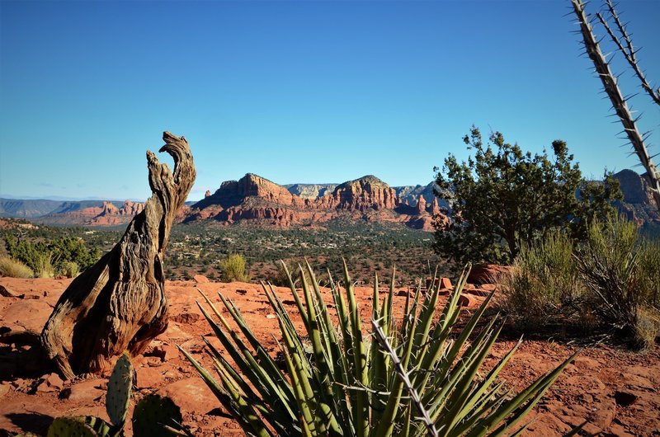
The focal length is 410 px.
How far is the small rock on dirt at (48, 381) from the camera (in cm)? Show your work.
Endpoints: (36, 386), (64, 383)
True size ≈ 25.5 cm
Apparent size = √((64 − 36)² + (386 − 383)²) = 28 px
Distance from the camera = focal length × true size / apparent size = 410 × 25.5 / 28 = 373.4 cm
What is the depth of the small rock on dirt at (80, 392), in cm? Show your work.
Endpoints: (60, 396), (105, 388)
True size ≈ 39.2 cm
Apparent size = √((105 − 60)² + (396 − 388)²) = 46 px
Distance from the camera = focal length × true size / apparent size = 410 × 39.2 / 46 = 349.4 cm
